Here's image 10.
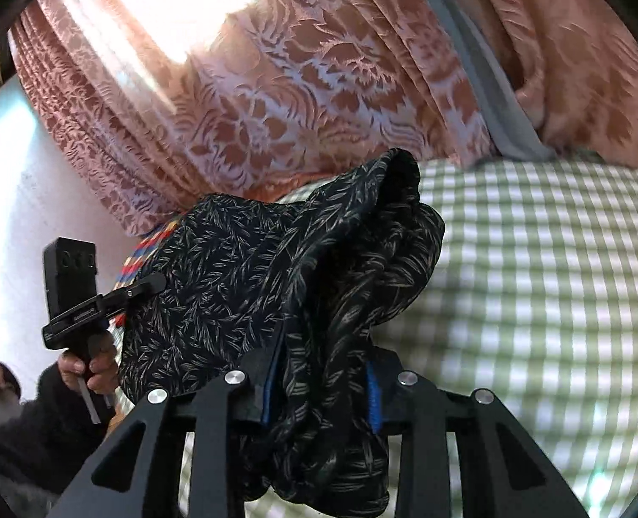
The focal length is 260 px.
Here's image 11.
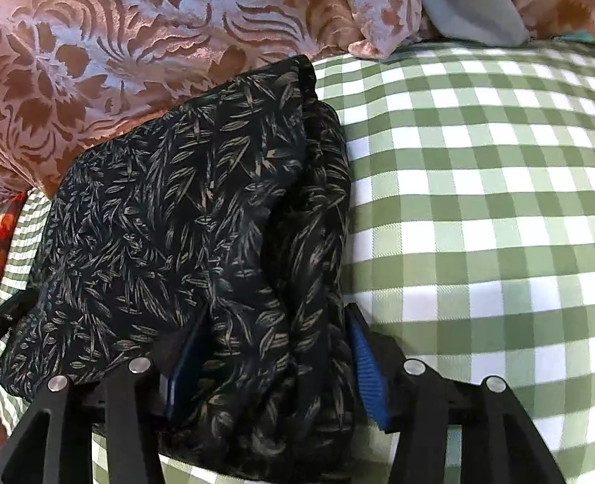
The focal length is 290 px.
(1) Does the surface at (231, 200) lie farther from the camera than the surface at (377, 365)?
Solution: yes
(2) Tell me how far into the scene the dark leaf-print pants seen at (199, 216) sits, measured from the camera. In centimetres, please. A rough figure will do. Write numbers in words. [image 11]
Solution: twelve centimetres
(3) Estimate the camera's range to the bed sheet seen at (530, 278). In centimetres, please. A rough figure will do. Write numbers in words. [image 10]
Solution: eighteen centimetres
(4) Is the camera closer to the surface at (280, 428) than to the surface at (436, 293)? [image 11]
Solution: yes
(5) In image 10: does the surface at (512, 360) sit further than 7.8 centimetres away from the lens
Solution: yes
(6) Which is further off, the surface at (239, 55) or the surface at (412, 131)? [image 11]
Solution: the surface at (239, 55)
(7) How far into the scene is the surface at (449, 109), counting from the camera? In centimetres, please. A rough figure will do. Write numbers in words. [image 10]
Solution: twenty-three centimetres
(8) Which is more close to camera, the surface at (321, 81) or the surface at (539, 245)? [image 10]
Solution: the surface at (539, 245)
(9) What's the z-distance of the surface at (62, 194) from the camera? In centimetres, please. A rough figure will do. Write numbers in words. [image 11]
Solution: twenty centimetres
